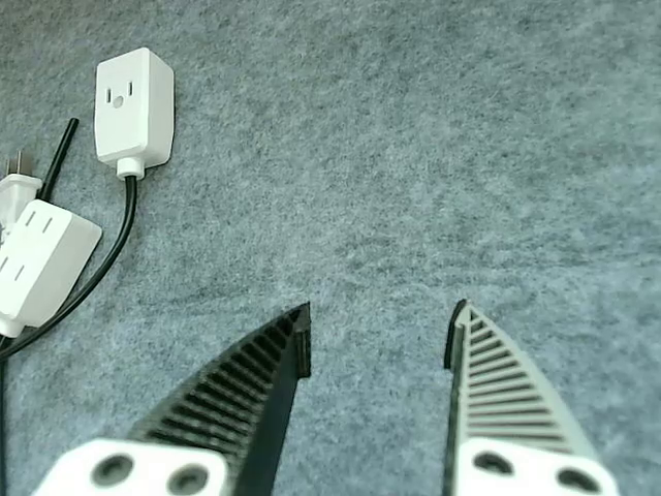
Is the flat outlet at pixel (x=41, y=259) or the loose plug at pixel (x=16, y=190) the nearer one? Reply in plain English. Going with the flat outlet.
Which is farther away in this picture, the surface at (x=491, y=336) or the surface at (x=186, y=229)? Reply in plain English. The surface at (x=186, y=229) is deeper.
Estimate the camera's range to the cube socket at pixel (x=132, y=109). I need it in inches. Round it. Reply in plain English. Depth: 8 inches.
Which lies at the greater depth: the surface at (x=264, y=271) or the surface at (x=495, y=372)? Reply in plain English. The more distant is the surface at (x=264, y=271).
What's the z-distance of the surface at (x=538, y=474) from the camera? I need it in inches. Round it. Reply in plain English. Approximately 3 inches.
